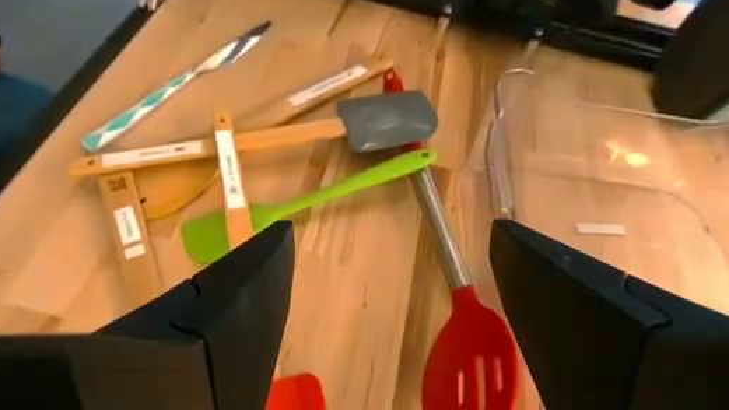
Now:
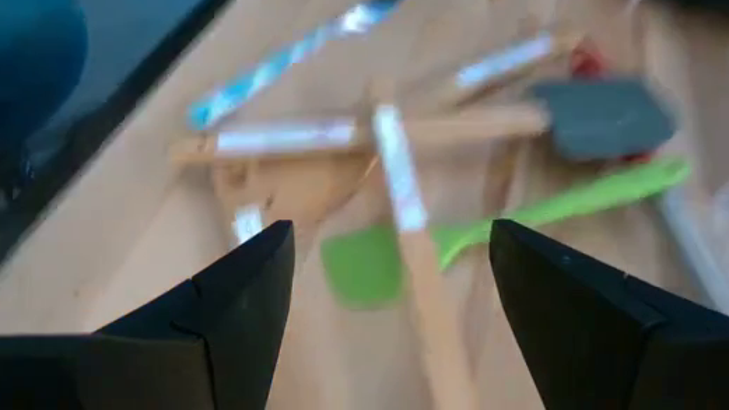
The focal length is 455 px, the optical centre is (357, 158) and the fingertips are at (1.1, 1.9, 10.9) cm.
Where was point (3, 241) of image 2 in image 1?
out of view
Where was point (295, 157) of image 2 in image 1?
[161, 166]
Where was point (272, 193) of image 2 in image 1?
[144, 193]
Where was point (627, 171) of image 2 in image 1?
[398, 158]
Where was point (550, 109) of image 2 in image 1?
[348, 119]
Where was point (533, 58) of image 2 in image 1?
[350, 80]
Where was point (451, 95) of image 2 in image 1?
[283, 113]
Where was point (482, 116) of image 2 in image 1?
[297, 128]
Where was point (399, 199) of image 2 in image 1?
[227, 189]
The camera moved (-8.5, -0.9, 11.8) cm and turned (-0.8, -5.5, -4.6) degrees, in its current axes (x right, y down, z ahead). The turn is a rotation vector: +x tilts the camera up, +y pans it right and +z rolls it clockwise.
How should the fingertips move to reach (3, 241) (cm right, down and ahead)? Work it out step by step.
In image 1: out of view, so can't triangulate
Depth ~ 21.7 cm
Right of the camera ~ -17.1 cm
Down from the camera ~ 4.0 cm
From the fingertips = (right, down, depth) - fingertips = (-17.1, 4.0, 21.7) - (1.1, 1.9, 10.9) = (-18.2, 2.1, 10.8) cm
Would closing now pinch that exact spot? no
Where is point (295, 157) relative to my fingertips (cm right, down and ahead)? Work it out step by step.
In image 1: (161, 166)
Lens distortion: small
With the camera's turn undone = (161, 166) rotated by (0.8, 5.5, 4.6) degrees = (211, 146)
Shift in x = 211 - 295 = -84 px
Pixels from centre = 211 - 357 = -146 px
Depth = (focal length * move right - pixels from centre * move ahead) / shift = (455 * (-8.5) - (-146) * 11.8) / (-84) = (-3867.5 - (-1722.8)) / (-84) = -2144.7 / (-84) = 25.5 cm
Right of the camera = (x - centre x) * depth / focal length = (295 - 357) * 25.5 / 455 = -3.5 cm
Down from the camera = (y - centre y) * depth / focal length = (157 - 158) * 25.5 / 455 = -0.1 cm
From the fingertips = (right, down, depth) - fingertips = (-3.5, -0.1, 25.5) - (1.1, 1.9, 10.9) = (-4.6, -2.0, 14.6) cm
Would closing now pinch that exact spot? no
